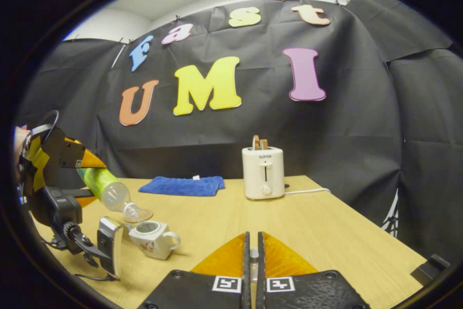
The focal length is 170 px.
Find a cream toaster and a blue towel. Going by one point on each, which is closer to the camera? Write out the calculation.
Cream toaster: pixel (263, 172), depth ≈ 49.9 cm
Blue towel: pixel (182, 185), depth ≈ 66.1 cm
Comparison: 49.9 < 66.1
Closer to the camera: cream toaster
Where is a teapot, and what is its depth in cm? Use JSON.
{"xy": [153, 238], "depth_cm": 19.9}
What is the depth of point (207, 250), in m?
0.261
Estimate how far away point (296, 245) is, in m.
0.266
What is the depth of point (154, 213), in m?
0.412
